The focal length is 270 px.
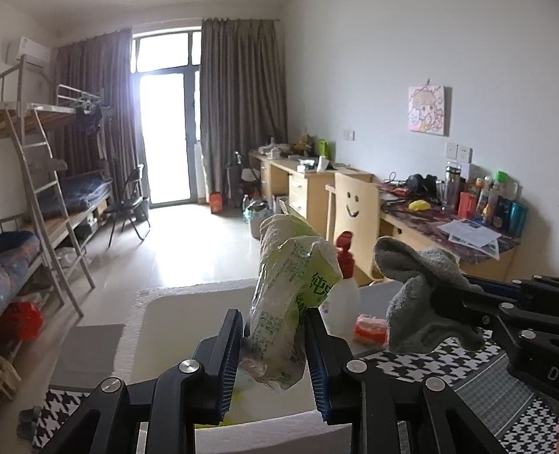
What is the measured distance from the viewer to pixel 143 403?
57 millimetres

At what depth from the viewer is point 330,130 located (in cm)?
243.3

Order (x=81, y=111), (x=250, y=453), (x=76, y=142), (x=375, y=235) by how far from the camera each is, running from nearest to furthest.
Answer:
(x=250, y=453), (x=375, y=235), (x=81, y=111), (x=76, y=142)

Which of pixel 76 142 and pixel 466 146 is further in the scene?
pixel 76 142

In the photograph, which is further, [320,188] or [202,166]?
[202,166]

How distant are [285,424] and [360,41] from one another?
92.14 inches

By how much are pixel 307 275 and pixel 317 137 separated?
2.803 metres

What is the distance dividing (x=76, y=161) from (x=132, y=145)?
0.872m

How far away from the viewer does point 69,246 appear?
6.018ft

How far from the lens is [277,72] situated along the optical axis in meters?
3.250

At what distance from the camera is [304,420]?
12.2cm

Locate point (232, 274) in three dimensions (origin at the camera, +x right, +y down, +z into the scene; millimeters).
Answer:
(-357, 362, 1965)

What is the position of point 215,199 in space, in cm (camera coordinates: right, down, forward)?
(-79.8, -35.2, 323.1)

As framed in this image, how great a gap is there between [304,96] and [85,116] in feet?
7.916

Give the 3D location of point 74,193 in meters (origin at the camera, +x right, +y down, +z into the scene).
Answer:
(-2.310, -0.437, 2.329)

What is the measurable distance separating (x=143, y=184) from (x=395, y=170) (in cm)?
313.3

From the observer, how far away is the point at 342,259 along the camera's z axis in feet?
0.960

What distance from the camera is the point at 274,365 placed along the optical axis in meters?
0.092

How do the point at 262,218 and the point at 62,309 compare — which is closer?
the point at 62,309

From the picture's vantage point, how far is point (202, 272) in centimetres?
198.0

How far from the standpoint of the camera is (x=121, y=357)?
15.7 centimetres

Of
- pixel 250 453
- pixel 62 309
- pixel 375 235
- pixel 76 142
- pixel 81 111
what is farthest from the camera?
pixel 76 142

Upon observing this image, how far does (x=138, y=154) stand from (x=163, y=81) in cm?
107.5
